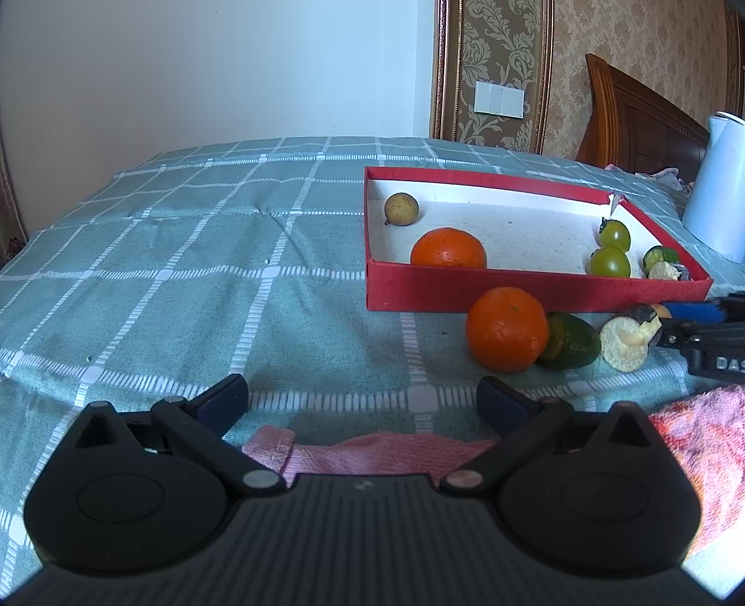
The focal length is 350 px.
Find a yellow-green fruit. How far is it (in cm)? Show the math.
Location: (402, 209)
Edge pixels: (384, 209), (418, 209)
Span in the image = 418 − 384 = 34 px
Physical span ≈ 2.9 cm
Depth = focal length × physical span ÷ span in the image = 350 × 2.9 ÷ 34 = 29.9 cm
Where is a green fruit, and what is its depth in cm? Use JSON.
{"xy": [572, 346], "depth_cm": 15.4}
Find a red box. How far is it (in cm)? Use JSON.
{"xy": [549, 215], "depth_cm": 33.5}
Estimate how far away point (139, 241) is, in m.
0.278
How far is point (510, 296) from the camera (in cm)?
16.0
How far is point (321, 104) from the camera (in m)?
0.789
